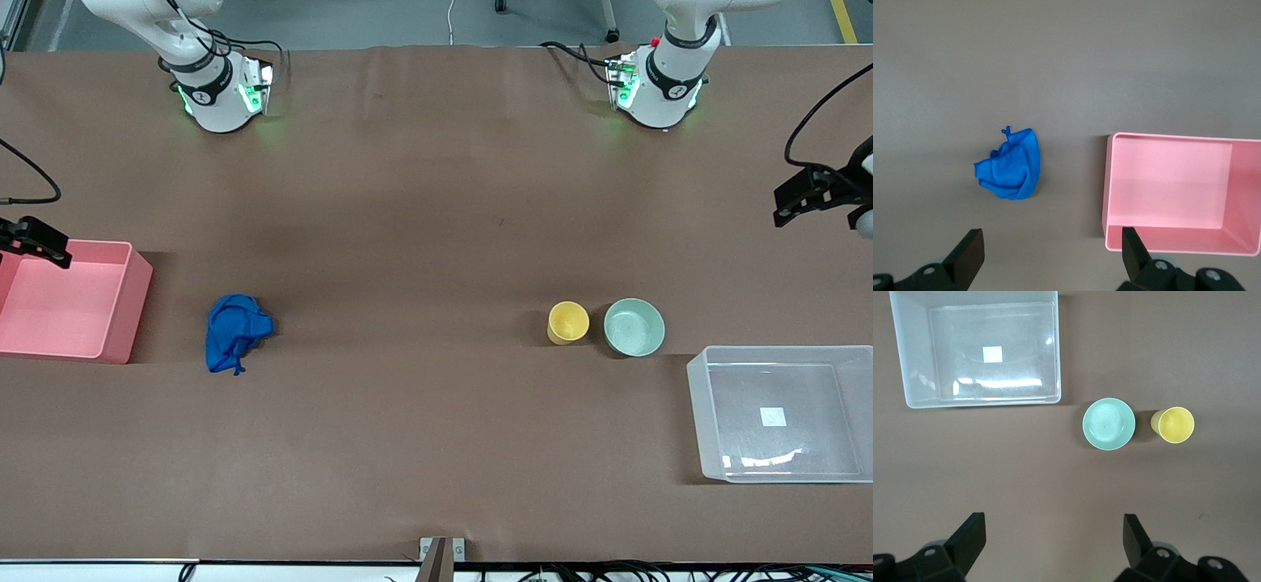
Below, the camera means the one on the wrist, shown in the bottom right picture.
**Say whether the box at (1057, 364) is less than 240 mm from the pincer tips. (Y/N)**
N

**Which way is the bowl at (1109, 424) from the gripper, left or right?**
Easy: right.

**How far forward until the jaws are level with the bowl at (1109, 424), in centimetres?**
42.2 cm.

